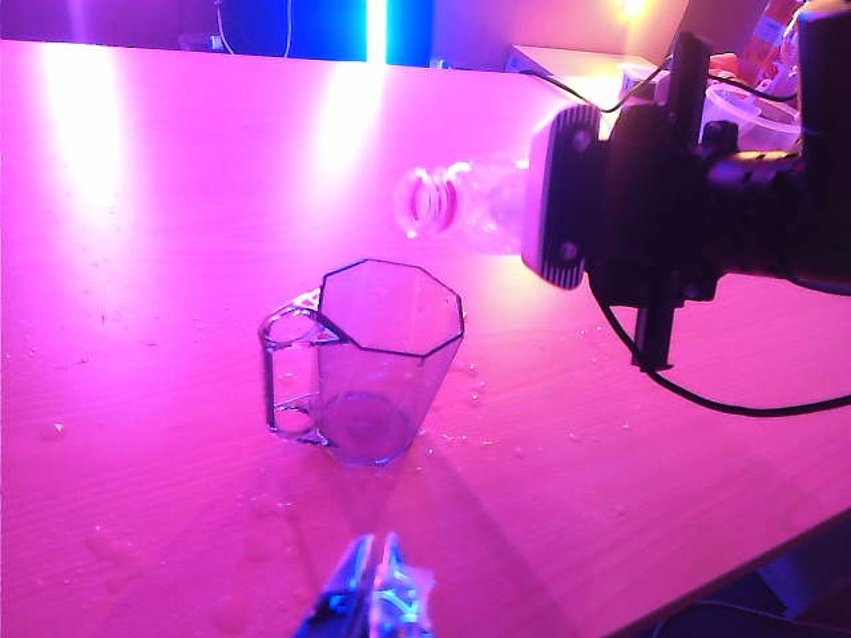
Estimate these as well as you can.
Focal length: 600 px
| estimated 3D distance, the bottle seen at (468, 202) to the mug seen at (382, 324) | 81mm. |
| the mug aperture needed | 95mm. |
